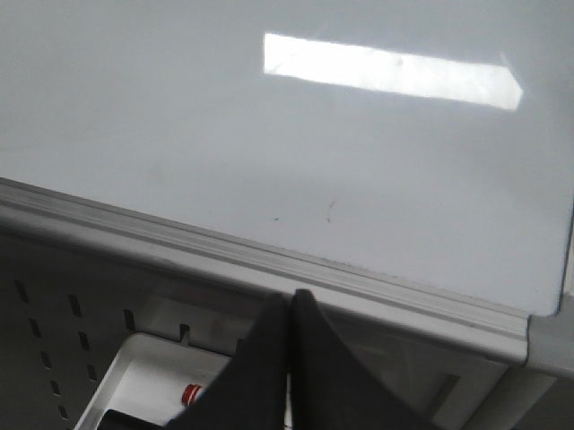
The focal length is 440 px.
Question: i need the depth for the white tray at x=162, y=386
Answer: It's 30.3 centimeters away.

Question: Checking: how far is the spot at x=230, y=245 from my camera right now?
Answer: Close to 18.3 centimeters.

Question: Is the spot at x=507, y=280 nearer than 22 centimeters to the camera or not?
Answer: yes

